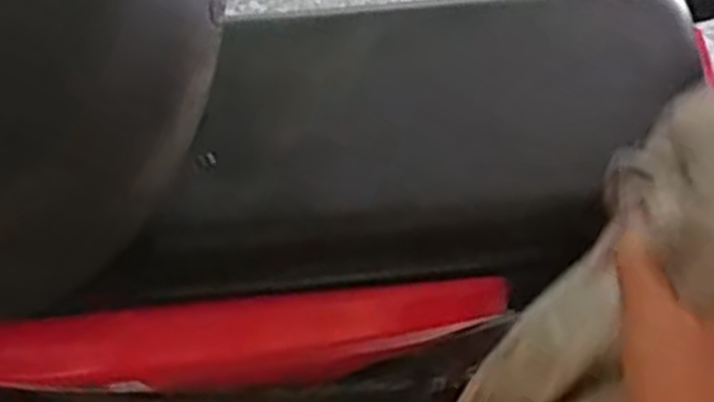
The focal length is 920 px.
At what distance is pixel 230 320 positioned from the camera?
494 millimetres

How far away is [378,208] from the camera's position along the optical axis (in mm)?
459

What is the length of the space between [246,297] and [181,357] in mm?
64

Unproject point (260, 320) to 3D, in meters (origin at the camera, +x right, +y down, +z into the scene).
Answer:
(-0.052, 0.064, 0.497)

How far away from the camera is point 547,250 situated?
491 mm

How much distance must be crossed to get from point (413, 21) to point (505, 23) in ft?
0.16

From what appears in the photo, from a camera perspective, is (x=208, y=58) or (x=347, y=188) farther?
(x=347, y=188)

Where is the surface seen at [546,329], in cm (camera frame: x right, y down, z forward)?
(8.6, 5.9, 41.3)

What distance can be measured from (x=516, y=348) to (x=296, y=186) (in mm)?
130

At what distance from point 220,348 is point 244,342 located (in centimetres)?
1.5

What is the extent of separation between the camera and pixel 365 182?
45.9 centimetres

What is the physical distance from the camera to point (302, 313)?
497mm

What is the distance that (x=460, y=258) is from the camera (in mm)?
488

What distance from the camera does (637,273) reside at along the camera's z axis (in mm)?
353

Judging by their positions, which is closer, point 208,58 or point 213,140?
point 208,58

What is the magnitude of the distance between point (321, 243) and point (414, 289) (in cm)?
7.0

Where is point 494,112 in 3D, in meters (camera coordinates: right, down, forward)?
(0.072, -0.046, 0.475)

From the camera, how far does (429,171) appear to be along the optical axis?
0.47 m

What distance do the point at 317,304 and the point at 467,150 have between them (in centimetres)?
11.5

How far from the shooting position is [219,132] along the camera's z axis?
0.47 meters
